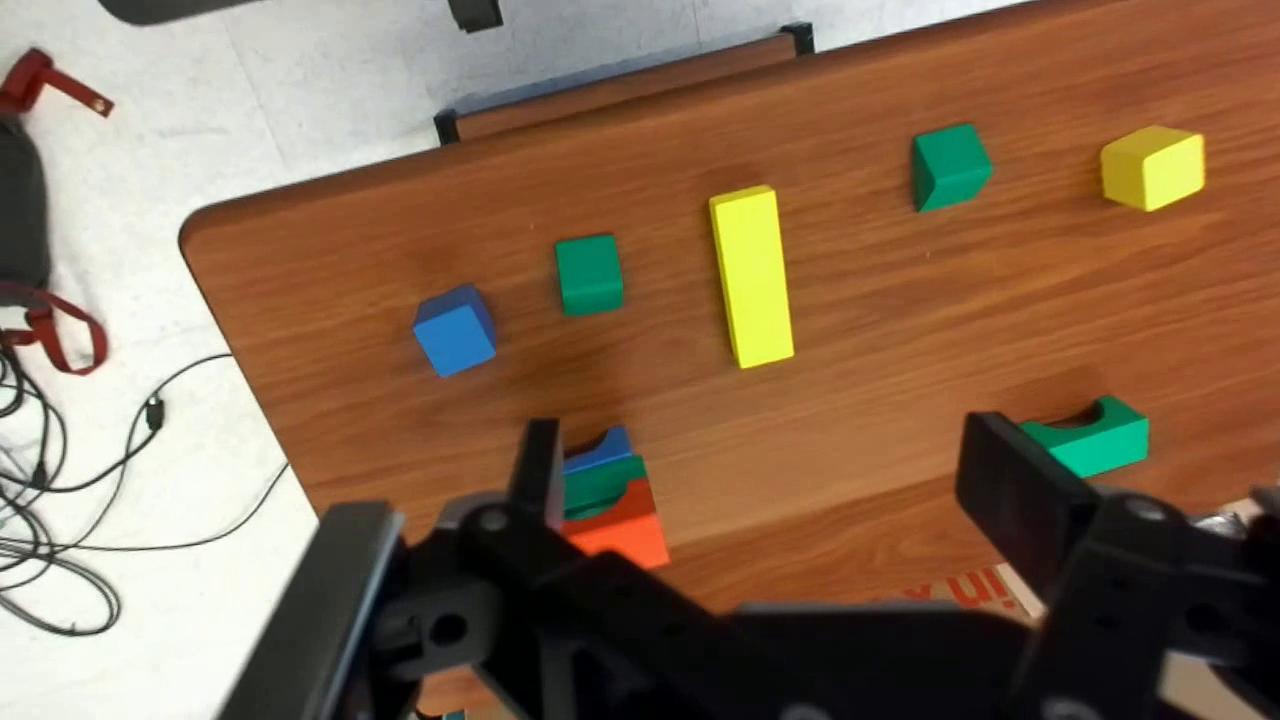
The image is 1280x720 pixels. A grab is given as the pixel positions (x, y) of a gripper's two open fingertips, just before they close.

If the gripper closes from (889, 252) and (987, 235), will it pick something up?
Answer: No

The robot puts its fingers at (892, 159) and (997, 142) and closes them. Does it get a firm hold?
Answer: Yes

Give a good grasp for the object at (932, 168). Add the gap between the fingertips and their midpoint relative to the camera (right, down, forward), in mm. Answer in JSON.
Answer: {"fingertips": [[895, 184], [994, 157]], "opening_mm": 52, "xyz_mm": [151, -96, 365]}

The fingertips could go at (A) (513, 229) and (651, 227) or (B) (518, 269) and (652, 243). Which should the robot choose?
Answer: B

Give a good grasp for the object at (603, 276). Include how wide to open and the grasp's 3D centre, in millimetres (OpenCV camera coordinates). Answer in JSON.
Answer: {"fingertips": [[537, 280], [638, 267]], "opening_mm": 50, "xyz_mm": [-26, -44, 363]}

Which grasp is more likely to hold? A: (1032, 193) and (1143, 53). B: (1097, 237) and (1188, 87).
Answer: B

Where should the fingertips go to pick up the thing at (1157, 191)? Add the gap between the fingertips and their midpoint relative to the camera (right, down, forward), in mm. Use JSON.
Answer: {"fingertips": [[1083, 228], [1191, 93]], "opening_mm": 77, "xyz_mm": [252, -102, 375]}

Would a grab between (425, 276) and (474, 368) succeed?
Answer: Yes

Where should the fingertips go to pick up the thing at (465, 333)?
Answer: [[412, 340], [508, 300]]

